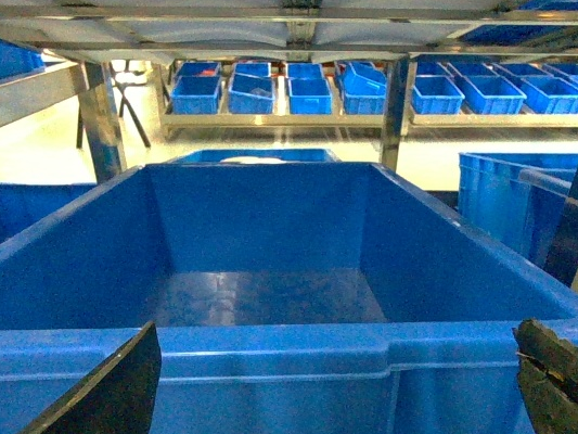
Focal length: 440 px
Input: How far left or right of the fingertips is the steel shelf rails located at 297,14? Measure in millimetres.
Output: Left: 6 millimetres
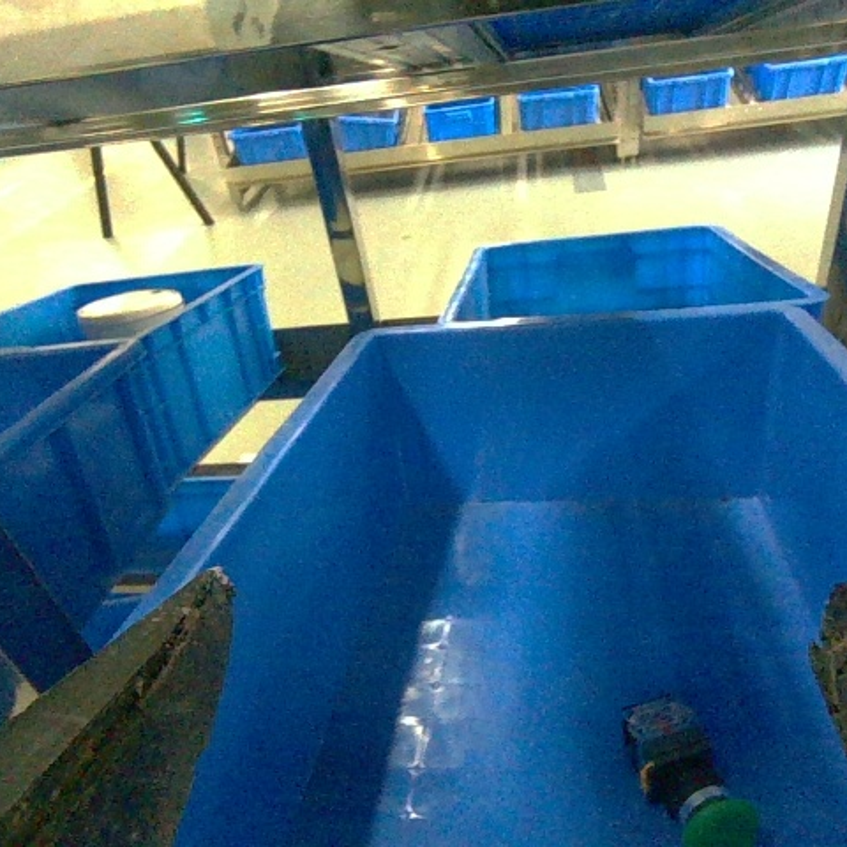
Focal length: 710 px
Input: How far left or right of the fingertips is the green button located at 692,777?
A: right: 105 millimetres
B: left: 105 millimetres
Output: A
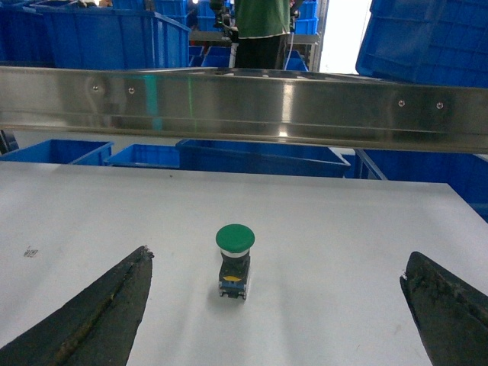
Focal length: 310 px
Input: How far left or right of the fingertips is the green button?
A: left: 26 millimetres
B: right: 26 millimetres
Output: A
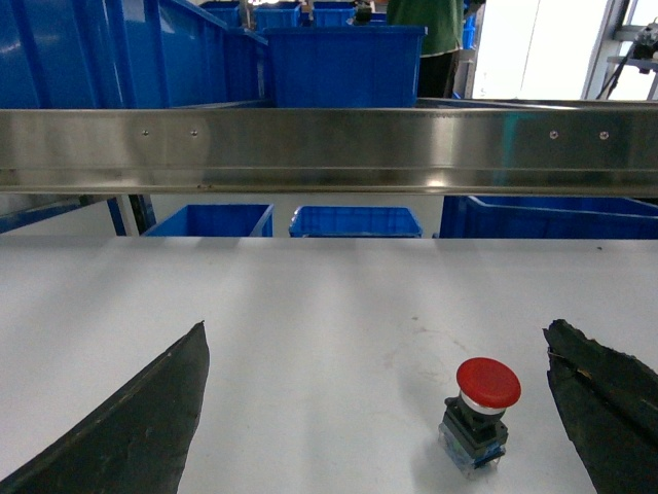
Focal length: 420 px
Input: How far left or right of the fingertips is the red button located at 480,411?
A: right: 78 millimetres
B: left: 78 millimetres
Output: A
